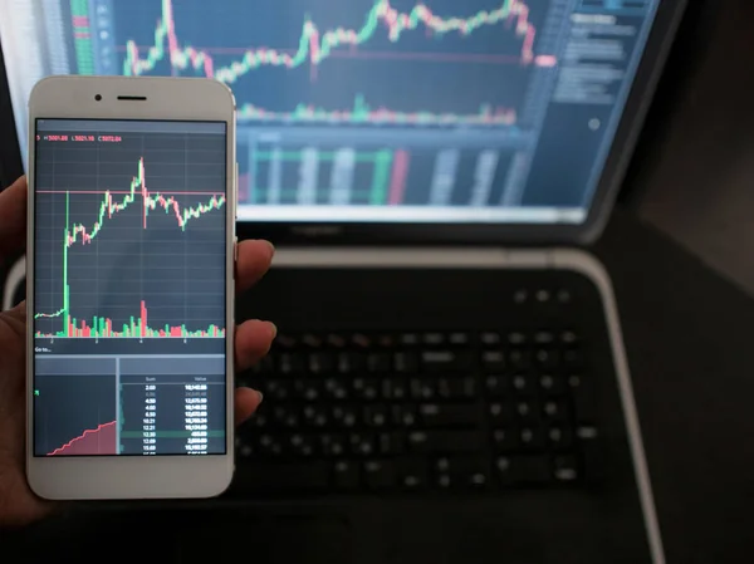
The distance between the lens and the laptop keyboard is 0.729 m.
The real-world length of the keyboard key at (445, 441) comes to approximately 0.047 m.
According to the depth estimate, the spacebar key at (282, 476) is 0.708 m from the camera.
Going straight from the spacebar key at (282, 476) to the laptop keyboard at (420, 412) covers 0.096 m.
